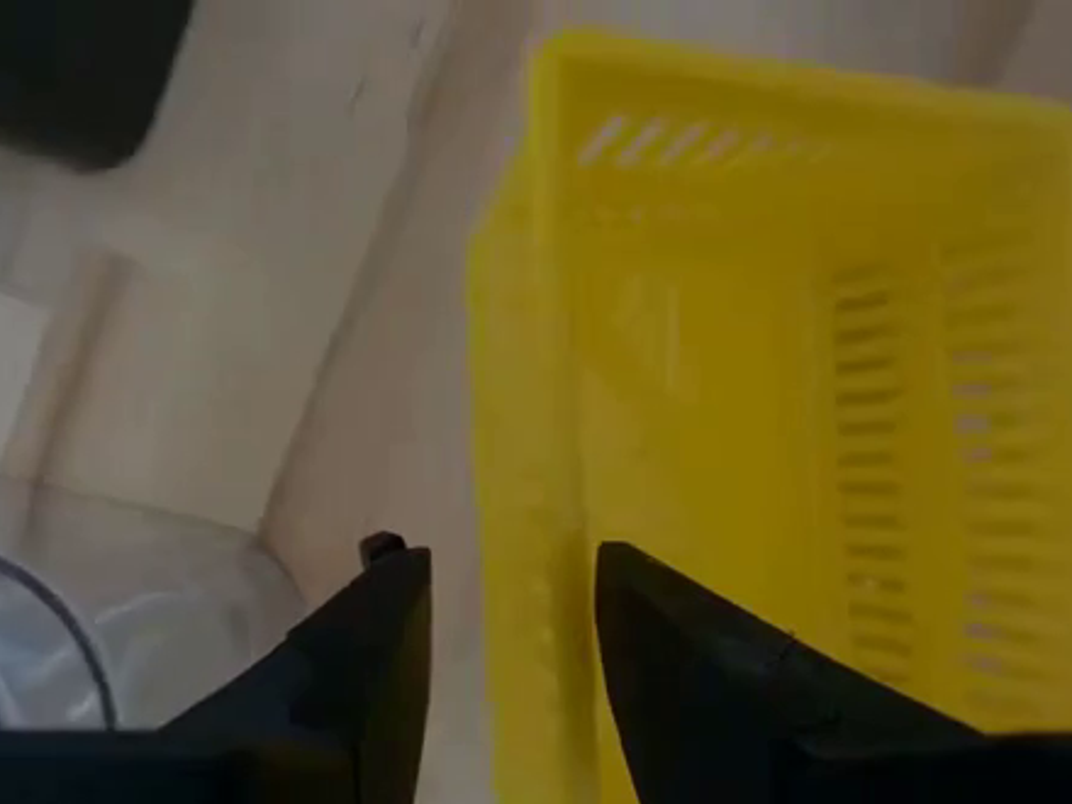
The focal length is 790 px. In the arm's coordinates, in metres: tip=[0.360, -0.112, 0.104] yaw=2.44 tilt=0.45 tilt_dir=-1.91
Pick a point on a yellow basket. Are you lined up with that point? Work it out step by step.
Yellow basket: at (800, 317)
Where the gripper would land: (560, 538)
Error right in the image: about 0.064 m
Error up in the image: about 0.058 m
Image right, in the arm's axes = (cos(yaw), sin(yaw)) = (cos(2.44), sin(2.44)) = (-0.764, 0.645)
Image up, in the arm's axes = (-sin(yaw), cos(yaw)) = (-0.645, -0.764)
Move = error right * image right + error up * image up = 0.064 * (-0.764, 0.645) + 0.058 * (-0.645, -0.764) = (-0.086, -0.003) m
Goal = tip + move = (0.360, -0.112) + (-0.086, -0.003) = (0.274, -0.115) m
Length of the move = sqrt((-0.086)^2 + (-0.003)^2) = 0.086 m
Lined up (within 0.02 m)? 0.086 >= 0.02, so no
